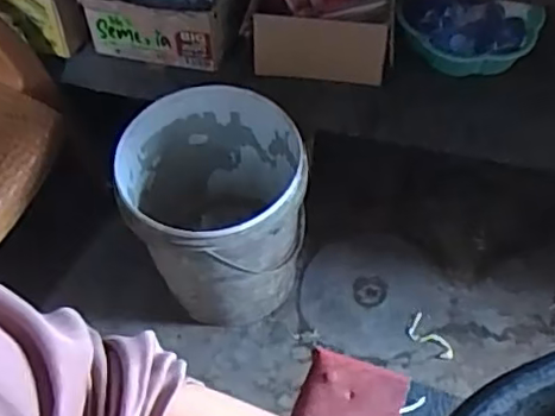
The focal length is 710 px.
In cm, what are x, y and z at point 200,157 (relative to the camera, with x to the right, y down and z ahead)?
(-14.5, -9.5, 134.7)

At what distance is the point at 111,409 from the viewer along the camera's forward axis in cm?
31.8

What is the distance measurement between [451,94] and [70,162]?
72.3 centimetres

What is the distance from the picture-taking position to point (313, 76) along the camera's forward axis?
4.236 ft

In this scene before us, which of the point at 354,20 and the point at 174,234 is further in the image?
the point at 354,20

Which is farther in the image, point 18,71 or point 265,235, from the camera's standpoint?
point 18,71

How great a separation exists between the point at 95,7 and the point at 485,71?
703 mm

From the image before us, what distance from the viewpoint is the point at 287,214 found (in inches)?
44.19

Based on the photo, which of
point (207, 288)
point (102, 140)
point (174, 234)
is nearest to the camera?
point (174, 234)

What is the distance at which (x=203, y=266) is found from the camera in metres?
1.13

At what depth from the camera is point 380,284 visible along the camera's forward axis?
1.41 meters

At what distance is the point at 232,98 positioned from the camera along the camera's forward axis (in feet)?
4.04

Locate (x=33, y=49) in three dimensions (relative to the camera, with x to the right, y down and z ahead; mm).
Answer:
(-446, -290, 1317)

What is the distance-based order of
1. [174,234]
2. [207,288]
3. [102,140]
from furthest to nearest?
[102,140]
[207,288]
[174,234]

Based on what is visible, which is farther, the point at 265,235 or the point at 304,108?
the point at 304,108

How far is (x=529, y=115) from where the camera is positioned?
48.36 inches

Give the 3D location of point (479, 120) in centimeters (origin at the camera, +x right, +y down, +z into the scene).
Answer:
(35.7, -15.4, 125.3)

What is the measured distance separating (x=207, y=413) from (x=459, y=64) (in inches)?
41.64

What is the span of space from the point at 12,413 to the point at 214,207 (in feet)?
3.81

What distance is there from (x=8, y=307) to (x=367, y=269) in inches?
45.22

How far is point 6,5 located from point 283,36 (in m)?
0.50

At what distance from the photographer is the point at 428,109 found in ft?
4.20

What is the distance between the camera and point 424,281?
140.9 cm
